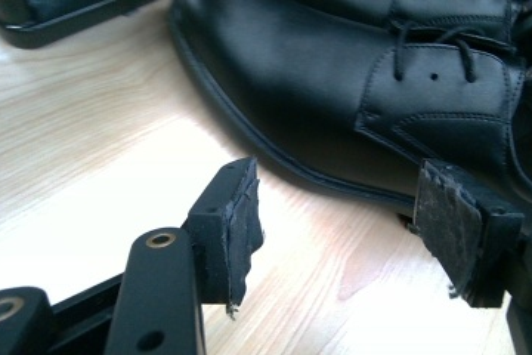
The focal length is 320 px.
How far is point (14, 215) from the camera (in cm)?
14.9
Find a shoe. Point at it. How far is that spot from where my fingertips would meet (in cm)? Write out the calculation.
Where the fingertips would meet: pixel (333, 198), depth ≈ 11.4 cm
Shoe: pixel (356, 101), depth ≈ 16.7 cm
Forward = object depth − fingertip depth = 16.7 − 11.4 = 5.3 cm
Right of the fingertips ≈ 1.7 cm
Down from the fingertips ≈ -4.7 cm
Distance = √(forward² + right² + down²) = √(5.3² + 1.7² + (-4.7)²) = 7.3 cm
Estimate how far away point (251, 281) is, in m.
0.176
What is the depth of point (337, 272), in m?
0.196
